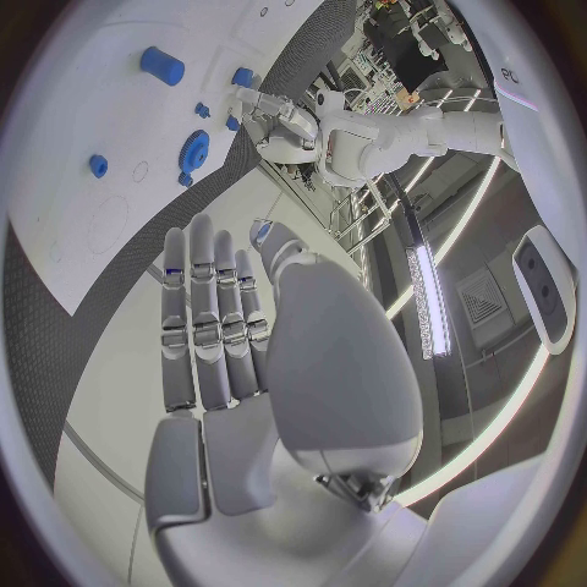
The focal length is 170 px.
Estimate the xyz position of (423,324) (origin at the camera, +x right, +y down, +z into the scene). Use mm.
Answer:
(529, 96, 522)

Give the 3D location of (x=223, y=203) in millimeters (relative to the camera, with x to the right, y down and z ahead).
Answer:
(-484, -535, 1098)

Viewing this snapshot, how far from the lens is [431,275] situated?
526 millimetres

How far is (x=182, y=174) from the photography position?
220 millimetres

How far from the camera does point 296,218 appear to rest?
1.454 metres

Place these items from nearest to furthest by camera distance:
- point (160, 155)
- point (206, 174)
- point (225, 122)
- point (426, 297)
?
point (160, 155) < point (225, 122) < point (206, 174) < point (426, 297)

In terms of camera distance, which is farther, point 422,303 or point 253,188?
point 253,188

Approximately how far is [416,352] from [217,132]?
2.886 metres

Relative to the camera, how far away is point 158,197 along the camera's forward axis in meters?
0.200

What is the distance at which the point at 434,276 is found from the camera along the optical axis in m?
0.510

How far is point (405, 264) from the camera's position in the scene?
236.6cm

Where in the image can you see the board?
[73, 73]

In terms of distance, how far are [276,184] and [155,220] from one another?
1298 millimetres

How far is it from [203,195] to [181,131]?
25.9 centimetres

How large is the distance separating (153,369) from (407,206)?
1497mm

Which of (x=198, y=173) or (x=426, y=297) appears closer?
(x=198, y=173)

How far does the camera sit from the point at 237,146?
1.221ft

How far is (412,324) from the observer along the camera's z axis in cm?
214.7
